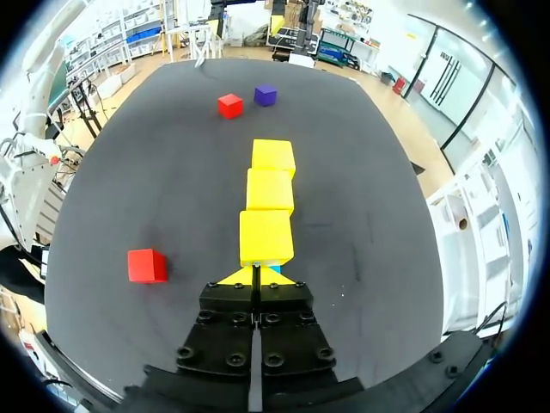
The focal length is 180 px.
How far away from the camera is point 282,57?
221.3 cm

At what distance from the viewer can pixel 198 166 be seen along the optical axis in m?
0.224

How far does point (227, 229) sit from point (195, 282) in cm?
6.6

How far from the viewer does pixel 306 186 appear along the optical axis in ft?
0.736

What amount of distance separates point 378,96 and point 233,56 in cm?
252.2

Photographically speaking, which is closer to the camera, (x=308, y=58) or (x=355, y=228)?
(x=355, y=228)

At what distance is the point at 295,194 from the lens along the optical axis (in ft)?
0.713

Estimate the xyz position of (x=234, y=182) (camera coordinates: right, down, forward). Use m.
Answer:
(-0.036, -0.021, 0.217)

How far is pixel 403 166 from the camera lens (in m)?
0.271

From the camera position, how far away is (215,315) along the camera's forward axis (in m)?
0.065

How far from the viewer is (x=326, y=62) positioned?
8.538 ft

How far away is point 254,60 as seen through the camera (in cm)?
44.3

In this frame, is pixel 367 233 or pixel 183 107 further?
pixel 183 107

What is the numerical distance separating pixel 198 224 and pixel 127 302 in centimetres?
12.9

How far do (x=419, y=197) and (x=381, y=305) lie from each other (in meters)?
0.210

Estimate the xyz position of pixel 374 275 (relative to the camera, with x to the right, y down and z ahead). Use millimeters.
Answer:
(131, 89, 174)

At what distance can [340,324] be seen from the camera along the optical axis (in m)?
0.146

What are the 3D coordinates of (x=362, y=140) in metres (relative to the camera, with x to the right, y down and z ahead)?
(0.181, -0.111, 0.287)

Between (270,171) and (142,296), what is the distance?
0.181 metres

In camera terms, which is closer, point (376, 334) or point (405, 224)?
point (376, 334)

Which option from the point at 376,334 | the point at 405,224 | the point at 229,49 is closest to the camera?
the point at 376,334

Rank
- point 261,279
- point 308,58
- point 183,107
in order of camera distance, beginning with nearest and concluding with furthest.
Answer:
point 261,279
point 183,107
point 308,58

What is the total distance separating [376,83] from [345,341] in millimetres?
4110
